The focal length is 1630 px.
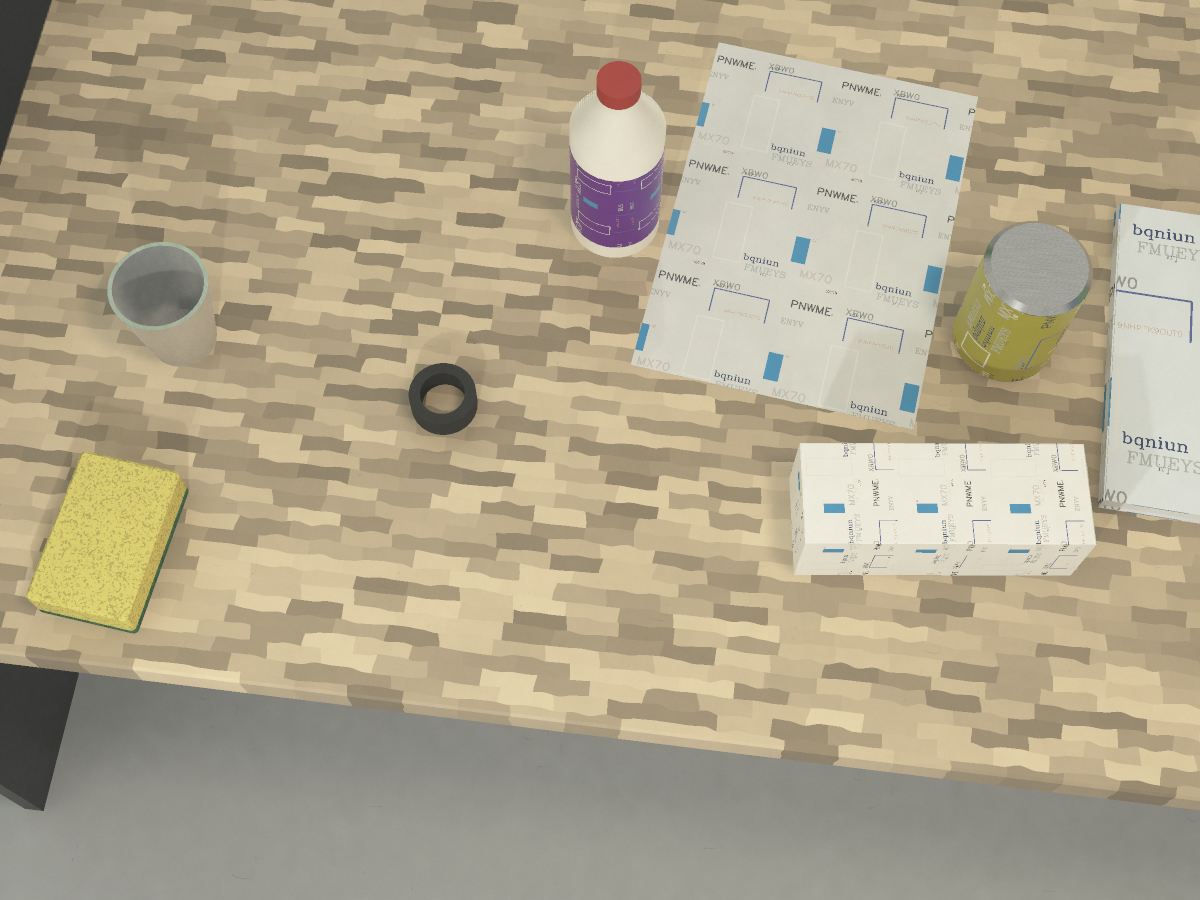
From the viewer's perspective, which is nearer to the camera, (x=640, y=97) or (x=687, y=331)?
(x=640, y=97)

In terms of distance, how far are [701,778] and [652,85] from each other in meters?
0.750

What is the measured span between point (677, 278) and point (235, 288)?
0.330m

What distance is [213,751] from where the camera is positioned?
1.699 metres

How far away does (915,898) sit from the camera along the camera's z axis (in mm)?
1645

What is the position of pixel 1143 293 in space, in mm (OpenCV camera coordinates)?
(401, -116, 1201)

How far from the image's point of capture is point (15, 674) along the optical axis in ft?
5.105

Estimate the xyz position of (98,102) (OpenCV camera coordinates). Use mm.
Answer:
(-394, -273, 1279)

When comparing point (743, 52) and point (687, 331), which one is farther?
point (743, 52)

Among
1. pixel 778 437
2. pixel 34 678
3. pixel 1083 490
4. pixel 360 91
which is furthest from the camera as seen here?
pixel 34 678

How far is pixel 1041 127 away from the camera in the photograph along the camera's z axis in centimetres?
127.6

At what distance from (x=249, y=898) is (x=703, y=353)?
31.87 inches

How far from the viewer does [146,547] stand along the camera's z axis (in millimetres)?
1100

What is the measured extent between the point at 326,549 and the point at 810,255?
1.384 feet

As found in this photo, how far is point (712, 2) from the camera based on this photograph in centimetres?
132.1

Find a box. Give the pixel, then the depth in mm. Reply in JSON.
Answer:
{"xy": [940, 509], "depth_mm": 1079}

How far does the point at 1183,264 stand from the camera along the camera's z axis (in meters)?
1.211

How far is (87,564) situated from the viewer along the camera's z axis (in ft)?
3.593
